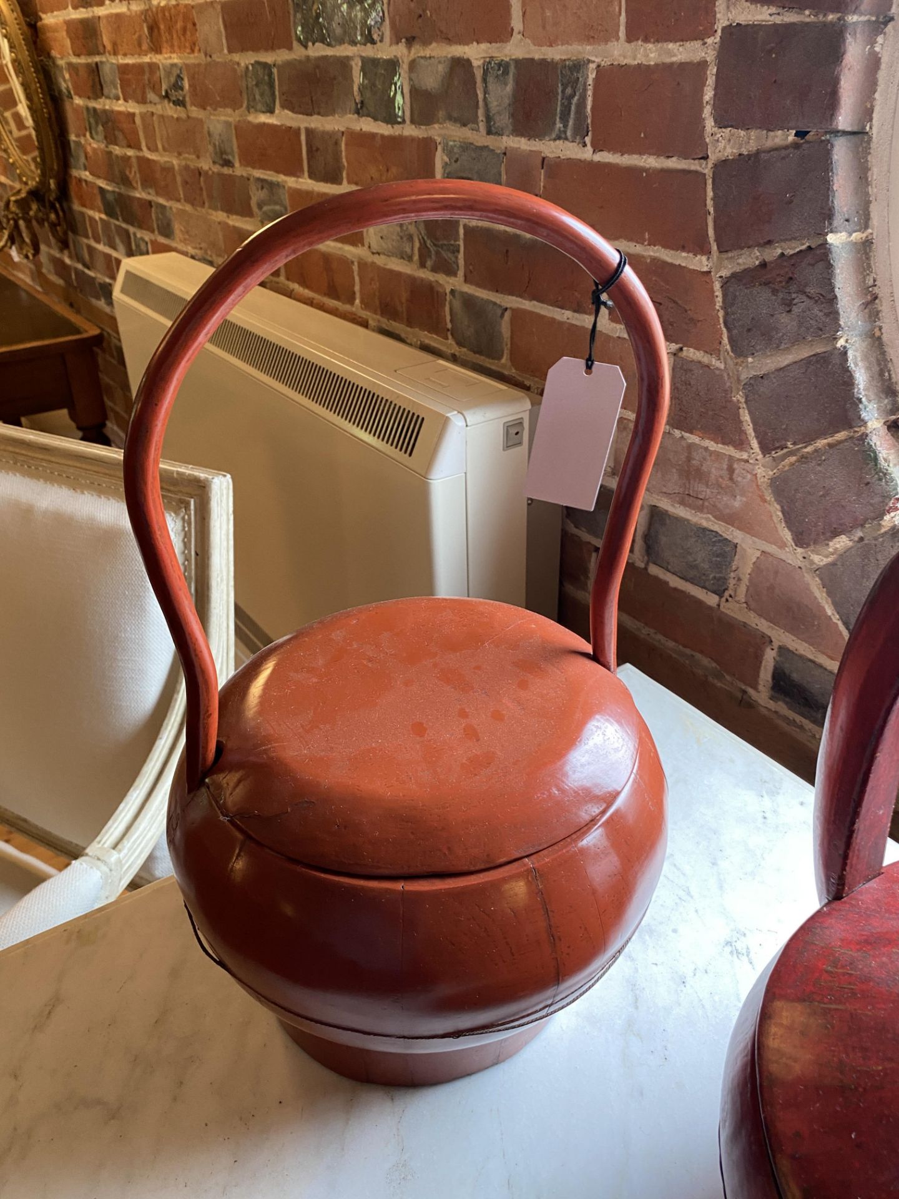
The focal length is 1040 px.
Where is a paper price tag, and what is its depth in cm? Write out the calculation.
Position in the image: (574, 433)
Edge pixels: (557, 503), (595, 363)
Apparent size = sqrt((595 - 557)^2 + (503 - 363)^2) = 145 px
True size: about 8.0 cm
Distance from the camera = focal length * true size / apparent size = 1040 * 8.0 / 145 = 57.4 cm
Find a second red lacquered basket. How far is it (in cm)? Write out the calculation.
Position in the image: (412, 749)
Edge pixels: (391, 188), (427, 1080)
Apparent size = sqrt((427 - 391)^2 + (1080 - 188)^2) = 893 px
True size: about 42.8 cm
Distance from the camera = focal length * true size / apparent size = 1040 * 42.8 / 893 = 49.8 cm
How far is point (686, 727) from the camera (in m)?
0.815
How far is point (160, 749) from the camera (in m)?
0.839
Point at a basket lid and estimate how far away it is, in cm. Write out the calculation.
Position in the image: (422, 739)
Edge pixels: (217, 760), (638, 720)
Apparent size = sqrt((638 - 217)^2 + (760 - 720)^2) = 423 px
True size: about 21.1 cm
Distance from the camera = focal length * true size / apparent size = 1040 * 21.1 / 423 = 51.9 cm
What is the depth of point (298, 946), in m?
0.483
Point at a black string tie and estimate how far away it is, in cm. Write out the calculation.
Position in the image: (603, 303)
Edge pixels: (587, 373), (620, 250)
Apparent size = sqrt((620 - 587)^2 + (373 - 250)^2) = 127 px
True size: about 6.3 cm
Distance from the camera = focal length * true size / apparent size = 1040 * 6.3 / 127 = 51.6 cm
